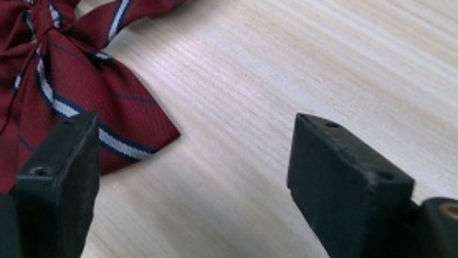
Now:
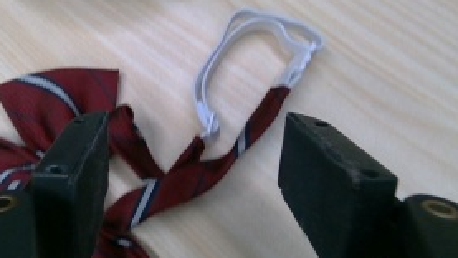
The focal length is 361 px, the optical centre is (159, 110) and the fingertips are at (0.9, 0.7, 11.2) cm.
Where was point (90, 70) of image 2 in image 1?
out of view
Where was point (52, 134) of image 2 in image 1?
out of view
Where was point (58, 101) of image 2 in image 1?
out of view
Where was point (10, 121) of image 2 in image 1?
out of view
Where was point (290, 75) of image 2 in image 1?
out of view
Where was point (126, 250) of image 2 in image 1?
[103, 62]
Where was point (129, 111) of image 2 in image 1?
out of view
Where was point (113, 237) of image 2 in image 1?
[90, 51]
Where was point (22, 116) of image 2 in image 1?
out of view
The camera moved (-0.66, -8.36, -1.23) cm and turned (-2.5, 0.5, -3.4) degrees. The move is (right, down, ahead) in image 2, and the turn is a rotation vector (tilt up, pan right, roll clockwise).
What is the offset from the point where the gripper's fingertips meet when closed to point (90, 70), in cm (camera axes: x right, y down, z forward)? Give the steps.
Same point in image 1: out of view, so can't triangulate
Depth by eye ≈ 17.8 cm
Right of the camera = (x − centre x) × depth / focal length = (90 − 159) × 17.8 / 361 = -3.4 cm
Down from the camera = (y − centre y) × depth / focal length = (70 − 110) × 17.8 / 361 = -2.0 cm
From the fingertips = (right, down, depth) − fingertips = (-3.4, -2.0, 17.8) − (0.9, 0.7, 11.2) = (-4.3, -2.7, 6.6) cm
Is that point where the fingertips would close? no
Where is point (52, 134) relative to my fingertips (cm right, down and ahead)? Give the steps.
Same point in image 1: out of view, so can't triangulate
Depth by eye ≈ 16.5 cm
Right of the camera = (x − centre x) × depth / focal length = (52 − 159) × 16.5 / 361 = -4.9 cm
Down from the camera = (y − centre y) × depth / focal length = (134 − 110) × 16.5 / 361 = 1.1 cm
From the fingertips = (right, down, depth) − fingertips = (-4.9, 1.1, 16.5) − (0.9, 0.7, 11.2) = (-5.8, 0.4, 5.3) cm
Is that point where the fingertips would close? no
